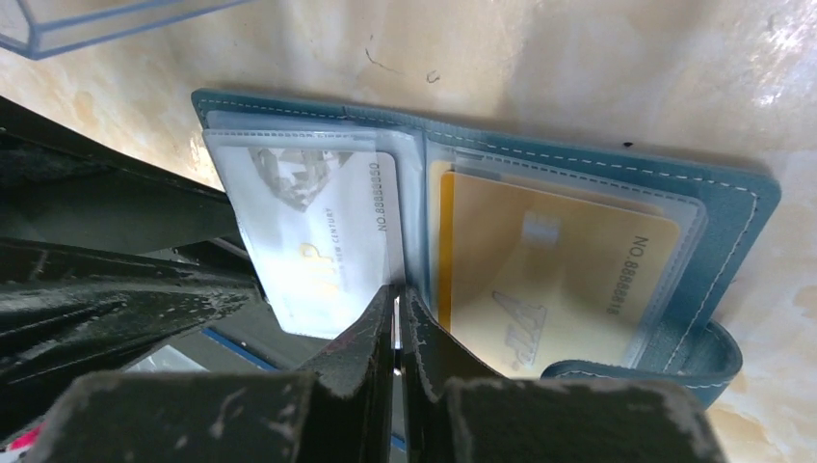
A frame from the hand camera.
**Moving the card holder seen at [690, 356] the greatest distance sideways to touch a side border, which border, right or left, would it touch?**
left

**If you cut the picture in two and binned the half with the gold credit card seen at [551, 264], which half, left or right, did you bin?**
right

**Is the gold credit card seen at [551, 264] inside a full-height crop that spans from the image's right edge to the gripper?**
yes

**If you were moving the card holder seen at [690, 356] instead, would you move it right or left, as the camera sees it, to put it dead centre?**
left

